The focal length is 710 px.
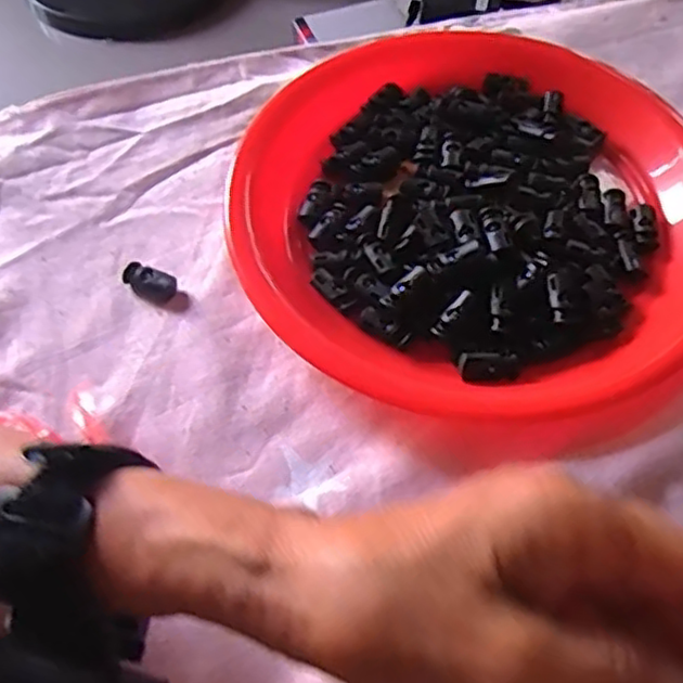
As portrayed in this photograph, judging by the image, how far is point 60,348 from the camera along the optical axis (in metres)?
0.351

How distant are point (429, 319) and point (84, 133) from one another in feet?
0.791

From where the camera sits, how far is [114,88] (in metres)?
0.440

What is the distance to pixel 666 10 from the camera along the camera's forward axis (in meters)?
0.477

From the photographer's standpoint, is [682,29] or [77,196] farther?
[682,29]

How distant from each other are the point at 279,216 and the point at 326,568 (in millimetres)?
226

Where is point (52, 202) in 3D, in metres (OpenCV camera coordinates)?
(-0.160, -0.078, 0.398)

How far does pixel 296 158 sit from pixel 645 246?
0.195 metres

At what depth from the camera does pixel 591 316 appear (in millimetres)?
342

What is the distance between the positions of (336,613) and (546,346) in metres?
0.195

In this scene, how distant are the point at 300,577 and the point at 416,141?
281 millimetres

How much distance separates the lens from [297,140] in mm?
403

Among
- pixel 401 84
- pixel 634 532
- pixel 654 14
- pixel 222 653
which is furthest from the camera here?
pixel 654 14

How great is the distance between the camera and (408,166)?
396 mm

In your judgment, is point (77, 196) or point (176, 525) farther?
point (77, 196)

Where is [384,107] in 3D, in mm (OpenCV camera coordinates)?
(26, -140, 421)

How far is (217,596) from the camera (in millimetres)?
198

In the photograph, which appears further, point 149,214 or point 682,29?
point 682,29

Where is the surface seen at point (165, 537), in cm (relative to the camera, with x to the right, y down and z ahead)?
(-5.0, 5.5, 20.8)

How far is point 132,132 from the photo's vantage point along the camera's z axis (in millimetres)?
430

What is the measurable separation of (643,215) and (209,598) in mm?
303

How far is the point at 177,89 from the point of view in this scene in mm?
440

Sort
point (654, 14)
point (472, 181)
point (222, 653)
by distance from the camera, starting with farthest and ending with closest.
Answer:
point (654, 14) > point (472, 181) > point (222, 653)
